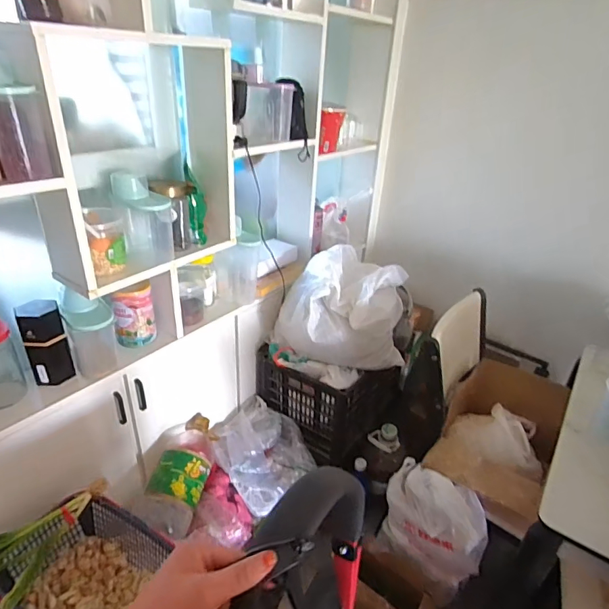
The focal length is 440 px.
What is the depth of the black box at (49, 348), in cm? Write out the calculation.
Endpoints: (33, 301), (58, 385)
Actual size ≈ 19.7 cm
Apparent size = √((58 - 33)² + (385 - 301)²) = 88 px
Distance = focal length · actual size / apparent size = 440 · 19.7 / 88 = 98.5 cm
